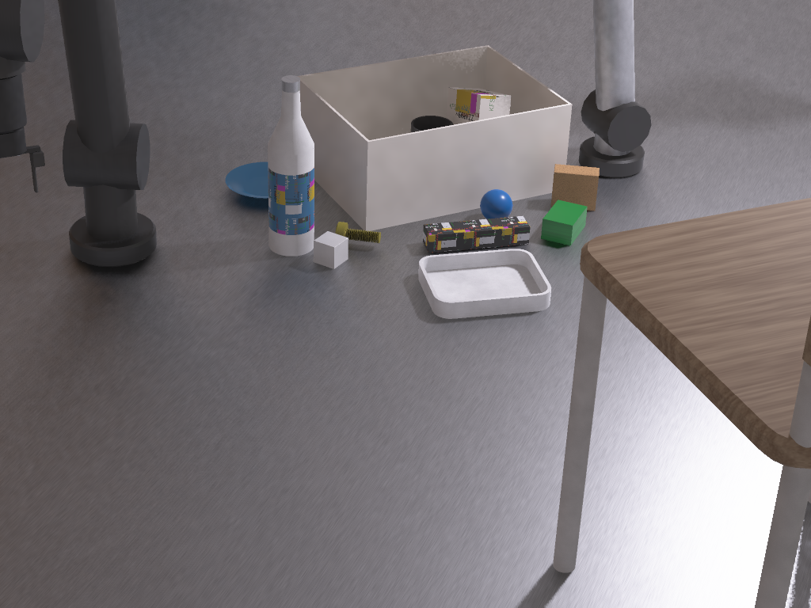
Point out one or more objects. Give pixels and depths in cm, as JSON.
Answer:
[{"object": "block", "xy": [564, 222], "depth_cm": 261.9}, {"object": "box", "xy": [575, 185], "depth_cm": 272.4}]

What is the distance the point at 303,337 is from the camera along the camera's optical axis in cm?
235.5

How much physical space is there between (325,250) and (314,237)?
0.07 m

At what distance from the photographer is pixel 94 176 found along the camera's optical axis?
96.53 inches

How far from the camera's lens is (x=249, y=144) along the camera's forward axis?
2.93 m

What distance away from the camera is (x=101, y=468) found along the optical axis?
2.06 metres

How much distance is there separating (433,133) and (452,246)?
19.6cm

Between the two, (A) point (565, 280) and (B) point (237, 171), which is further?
(B) point (237, 171)

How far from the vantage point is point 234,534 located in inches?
76.88

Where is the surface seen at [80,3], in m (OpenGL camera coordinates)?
(-0.475, 0.439, -2.254)

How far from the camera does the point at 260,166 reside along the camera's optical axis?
2.82 m

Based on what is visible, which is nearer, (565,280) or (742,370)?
(742,370)

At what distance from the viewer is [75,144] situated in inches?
95.94

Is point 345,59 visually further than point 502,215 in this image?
Yes

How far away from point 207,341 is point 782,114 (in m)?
1.41

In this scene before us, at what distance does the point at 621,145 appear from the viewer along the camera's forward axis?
283.3 centimetres

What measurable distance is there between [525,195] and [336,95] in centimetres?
39.7

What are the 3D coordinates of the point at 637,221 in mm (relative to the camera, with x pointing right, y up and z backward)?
(409, 146, -2718)
